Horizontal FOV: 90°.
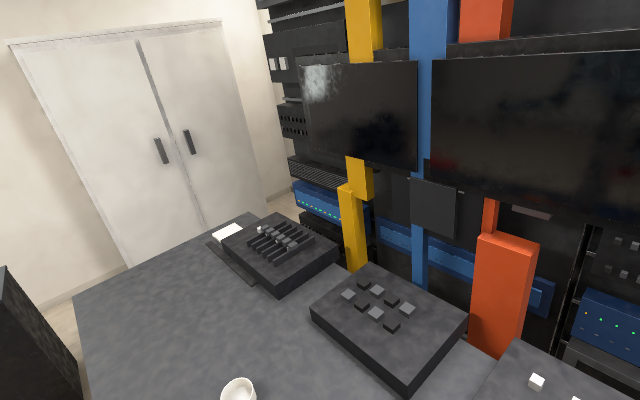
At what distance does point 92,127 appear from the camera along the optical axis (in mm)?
2124

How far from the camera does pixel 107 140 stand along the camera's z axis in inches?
86.50

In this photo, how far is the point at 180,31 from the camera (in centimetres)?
232.0

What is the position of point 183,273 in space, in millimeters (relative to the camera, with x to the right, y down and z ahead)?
(-723, 390, 1699)

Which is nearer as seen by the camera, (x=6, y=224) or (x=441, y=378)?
(x=441, y=378)

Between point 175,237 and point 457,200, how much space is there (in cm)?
235.0

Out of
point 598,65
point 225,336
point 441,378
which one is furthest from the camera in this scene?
point 225,336

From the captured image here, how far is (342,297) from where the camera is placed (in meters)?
1.259

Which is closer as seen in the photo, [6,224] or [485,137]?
[485,137]

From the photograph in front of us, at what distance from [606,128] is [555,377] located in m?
0.667

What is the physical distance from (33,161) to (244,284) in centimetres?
215.2

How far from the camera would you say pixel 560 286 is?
1.116m

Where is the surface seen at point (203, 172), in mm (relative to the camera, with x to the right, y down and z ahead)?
(-980, -231, 2698)

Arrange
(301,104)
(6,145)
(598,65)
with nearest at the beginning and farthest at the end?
(598,65) → (301,104) → (6,145)

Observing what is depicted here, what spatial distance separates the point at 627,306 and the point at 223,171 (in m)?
2.624

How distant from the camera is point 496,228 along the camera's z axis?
1161mm

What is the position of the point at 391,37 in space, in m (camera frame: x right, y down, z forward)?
(0.272, -0.619, 1.221)

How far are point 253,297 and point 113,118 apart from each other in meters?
1.656

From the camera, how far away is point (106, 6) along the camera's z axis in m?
2.483

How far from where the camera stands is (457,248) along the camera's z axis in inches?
53.70

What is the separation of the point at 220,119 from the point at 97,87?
33.61 inches

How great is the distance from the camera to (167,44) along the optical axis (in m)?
2.275

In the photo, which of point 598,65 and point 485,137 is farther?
point 485,137
